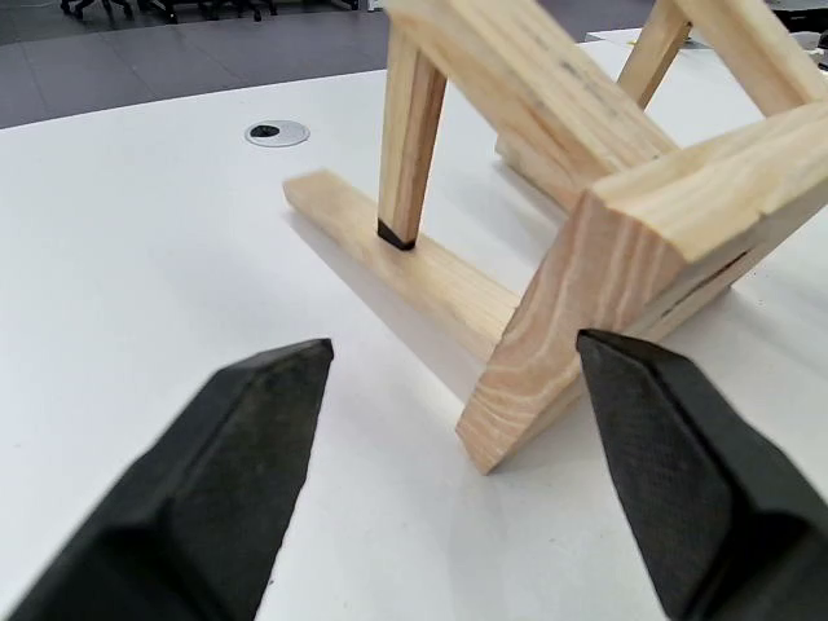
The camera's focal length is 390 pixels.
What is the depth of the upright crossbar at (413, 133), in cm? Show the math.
Real size ≈ 3.0 cm
Endpoints: (382, 132), (435, 135)
Size in the image = √((435 - 382)² + (135 - 132)²) = 53 px
Depth = focal length · real size / size in the image = 390 · 3.0 / 53 = 22.1 cm
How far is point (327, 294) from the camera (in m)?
0.255
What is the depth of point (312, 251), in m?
0.283
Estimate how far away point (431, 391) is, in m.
0.211
